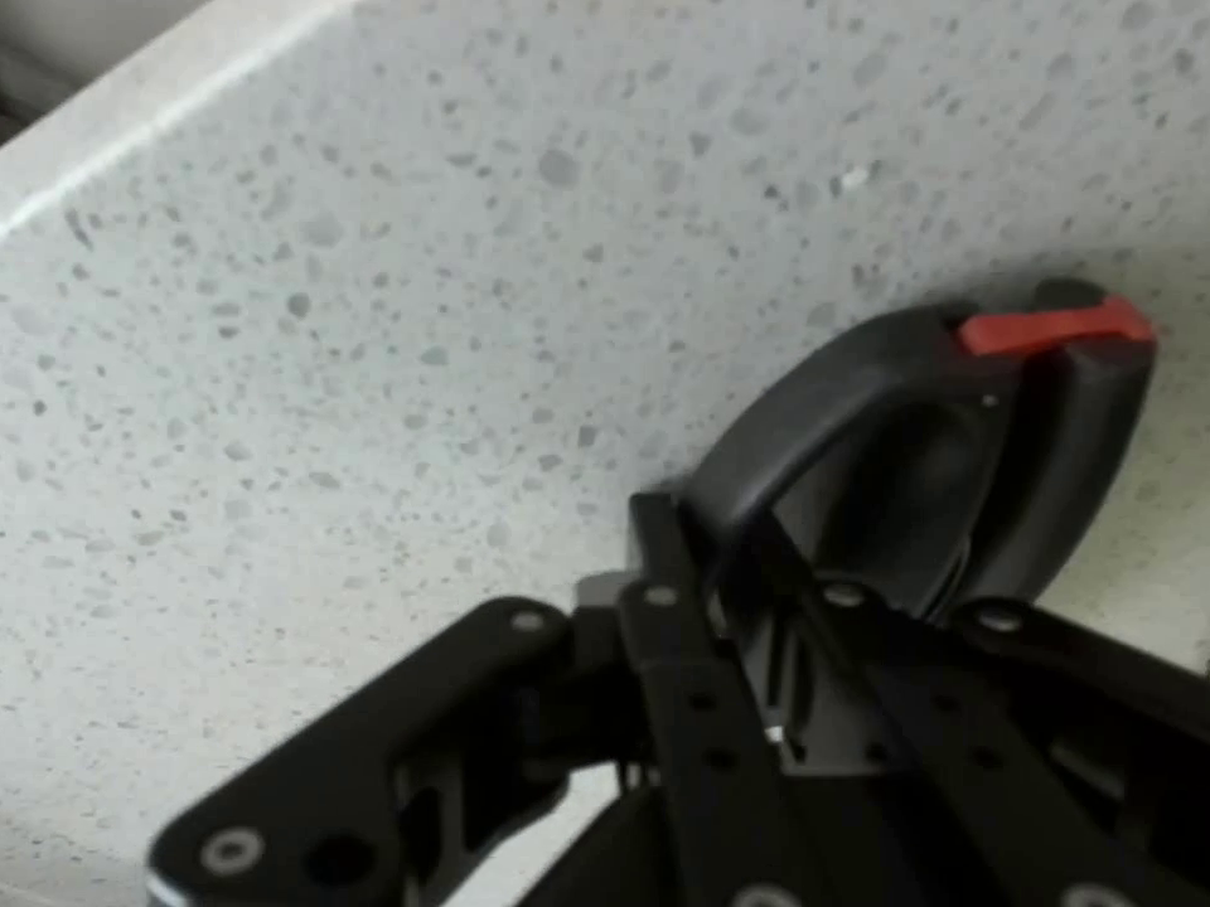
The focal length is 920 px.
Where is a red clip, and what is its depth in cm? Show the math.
Location: (1055, 328)
Endpoints: (957, 337), (1146, 318)
Span in pixels = √((1146 − 957)² + (337 − 318)²) = 190 px
Actual span ≈ 2.8 cm
Depth = focal length × actual span / span in pixels = 920 × 2.8 / 190 = 13.6 cm
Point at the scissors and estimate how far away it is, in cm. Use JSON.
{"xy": [821, 386], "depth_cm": 14.4}
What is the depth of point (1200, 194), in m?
0.140
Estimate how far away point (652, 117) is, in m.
0.119
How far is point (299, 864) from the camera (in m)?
0.082
